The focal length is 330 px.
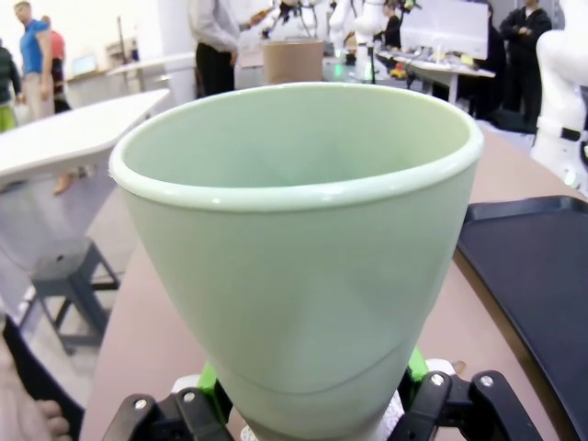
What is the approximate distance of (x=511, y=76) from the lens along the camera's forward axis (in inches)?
94.32

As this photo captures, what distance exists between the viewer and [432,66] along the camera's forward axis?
1736mm

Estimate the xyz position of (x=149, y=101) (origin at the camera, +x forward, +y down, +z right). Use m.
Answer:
(0.952, -0.398, -0.461)

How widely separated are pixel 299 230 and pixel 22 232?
2800 millimetres

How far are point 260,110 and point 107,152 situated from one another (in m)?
0.696

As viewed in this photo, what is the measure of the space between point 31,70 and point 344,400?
3029 mm

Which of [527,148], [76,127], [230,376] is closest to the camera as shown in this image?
[230,376]

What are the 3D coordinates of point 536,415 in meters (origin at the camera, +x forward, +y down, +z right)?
(0.143, 0.118, 0.150)

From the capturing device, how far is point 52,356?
1.097m

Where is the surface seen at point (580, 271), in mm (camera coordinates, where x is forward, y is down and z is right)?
(236, 44, 279)

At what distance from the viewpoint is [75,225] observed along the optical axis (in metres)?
2.000

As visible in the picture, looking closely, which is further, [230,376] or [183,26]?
[183,26]

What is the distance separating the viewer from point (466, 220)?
309mm

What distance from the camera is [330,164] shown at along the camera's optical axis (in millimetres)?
114

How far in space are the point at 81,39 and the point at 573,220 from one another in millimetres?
4884

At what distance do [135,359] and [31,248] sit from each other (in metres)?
2.298

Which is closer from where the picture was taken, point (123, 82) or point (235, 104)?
point (235, 104)

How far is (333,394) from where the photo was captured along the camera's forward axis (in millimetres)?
75

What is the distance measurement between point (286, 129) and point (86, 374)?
139.0 cm

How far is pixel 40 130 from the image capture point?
2.851 ft

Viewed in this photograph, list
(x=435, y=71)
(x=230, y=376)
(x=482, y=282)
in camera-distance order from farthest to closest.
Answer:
1. (x=435, y=71)
2. (x=482, y=282)
3. (x=230, y=376)

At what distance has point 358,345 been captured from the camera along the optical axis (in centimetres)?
6.4

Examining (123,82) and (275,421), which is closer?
(275,421)
